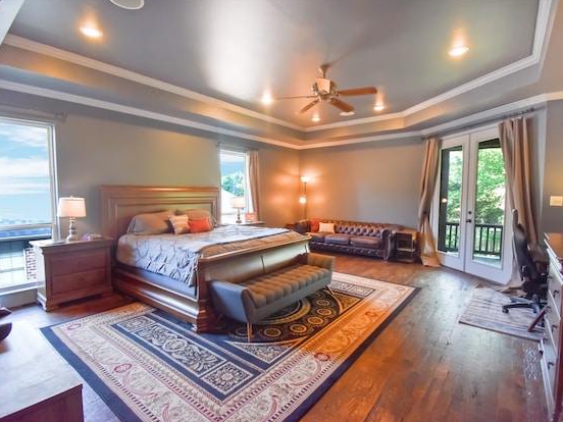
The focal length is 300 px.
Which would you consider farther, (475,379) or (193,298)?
(193,298)

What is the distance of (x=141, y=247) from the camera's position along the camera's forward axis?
12.6 feet

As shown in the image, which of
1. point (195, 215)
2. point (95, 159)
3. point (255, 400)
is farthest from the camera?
point (195, 215)

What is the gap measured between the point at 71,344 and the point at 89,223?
1944 mm

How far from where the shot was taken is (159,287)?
3.50 meters

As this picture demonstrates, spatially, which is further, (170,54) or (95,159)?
(95,159)

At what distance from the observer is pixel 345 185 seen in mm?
7337

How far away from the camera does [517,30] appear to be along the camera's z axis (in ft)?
8.93

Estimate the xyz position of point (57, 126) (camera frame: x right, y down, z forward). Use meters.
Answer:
(-2.89, -1.08, 3.90)

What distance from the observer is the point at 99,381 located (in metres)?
2.21

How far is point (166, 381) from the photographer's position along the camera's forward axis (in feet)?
7.28

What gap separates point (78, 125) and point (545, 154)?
241 inches

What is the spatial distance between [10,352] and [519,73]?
5.06m

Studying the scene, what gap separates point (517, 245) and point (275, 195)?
16.3 feet

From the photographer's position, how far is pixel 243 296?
2748mm

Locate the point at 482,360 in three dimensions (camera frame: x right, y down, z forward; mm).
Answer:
(1695, 1259, 2510)

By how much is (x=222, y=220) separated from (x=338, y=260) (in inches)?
98.7

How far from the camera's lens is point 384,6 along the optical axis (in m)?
2.43

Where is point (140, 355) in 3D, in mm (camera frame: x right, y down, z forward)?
(-1214, 1242, 2573)

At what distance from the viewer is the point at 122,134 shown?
4542 mm

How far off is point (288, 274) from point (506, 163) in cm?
356

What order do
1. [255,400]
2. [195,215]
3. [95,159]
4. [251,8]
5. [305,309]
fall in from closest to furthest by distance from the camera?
[255,400]
[251,8]
[305,309]
[95,159]
[195,215]
